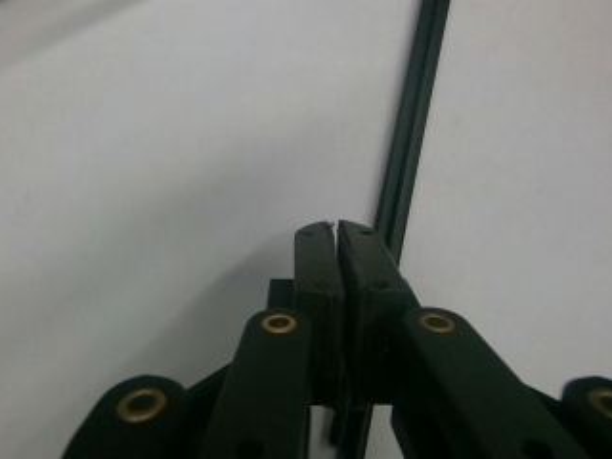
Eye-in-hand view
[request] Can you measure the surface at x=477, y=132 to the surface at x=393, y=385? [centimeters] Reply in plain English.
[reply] Straight-line distance, the surface at x=477, y=132 to the surface at x=393, y=385: 11.0 centimeters.
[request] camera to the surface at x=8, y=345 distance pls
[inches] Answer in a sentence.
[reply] The distance between the lens and the surface at x=8, y=345 is 4.4 inches.
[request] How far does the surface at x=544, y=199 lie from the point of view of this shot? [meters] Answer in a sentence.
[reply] Measured from the camera, the surface at x=544, y=199 is 0.145 meters away.
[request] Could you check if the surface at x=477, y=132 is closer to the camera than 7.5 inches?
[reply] yep
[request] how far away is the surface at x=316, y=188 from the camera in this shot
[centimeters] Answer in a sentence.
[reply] The z-distance from the camera to the surface at x=316, y=188 is 13.8 centimeters.
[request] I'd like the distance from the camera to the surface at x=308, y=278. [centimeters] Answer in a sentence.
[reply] In camera coordinates, the surface at x=308, y=278 has a depth of 8.2 centimeters.
